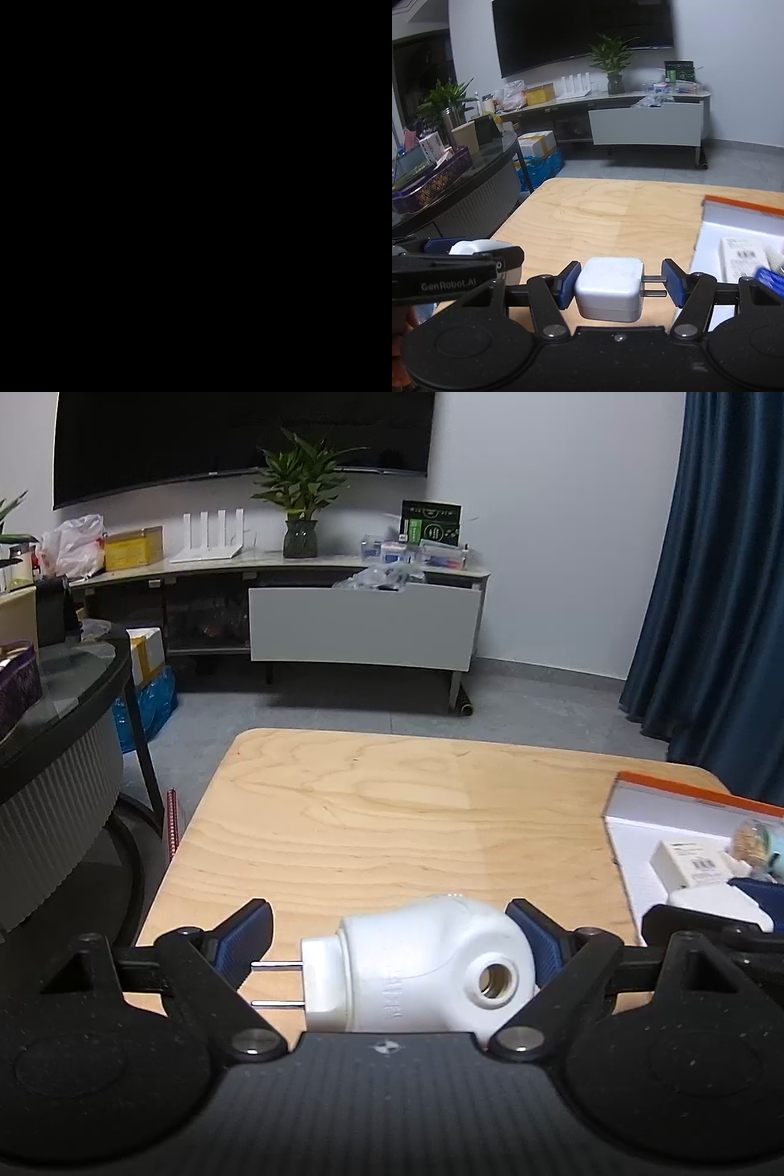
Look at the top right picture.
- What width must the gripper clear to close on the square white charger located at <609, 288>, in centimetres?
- approx. 3.4 centimetres
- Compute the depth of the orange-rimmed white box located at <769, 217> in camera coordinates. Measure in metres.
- approx. 0.274 metres
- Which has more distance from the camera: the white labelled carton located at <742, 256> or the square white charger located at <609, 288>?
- the white labelled carton
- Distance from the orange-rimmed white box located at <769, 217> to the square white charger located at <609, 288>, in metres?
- approx. 0.278 metres
